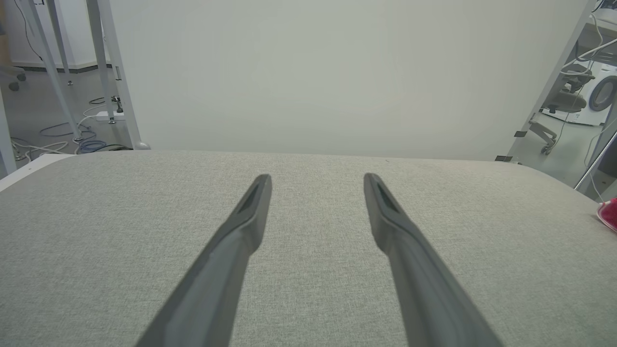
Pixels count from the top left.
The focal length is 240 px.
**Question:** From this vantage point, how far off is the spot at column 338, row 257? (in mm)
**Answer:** About 251 millimetres.

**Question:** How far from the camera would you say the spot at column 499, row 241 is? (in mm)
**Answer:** About 300 millimetres.

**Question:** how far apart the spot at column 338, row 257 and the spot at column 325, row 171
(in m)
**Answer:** About 0.181 metres.

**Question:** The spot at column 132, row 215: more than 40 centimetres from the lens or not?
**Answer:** No.

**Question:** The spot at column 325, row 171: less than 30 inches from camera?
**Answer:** Yes.

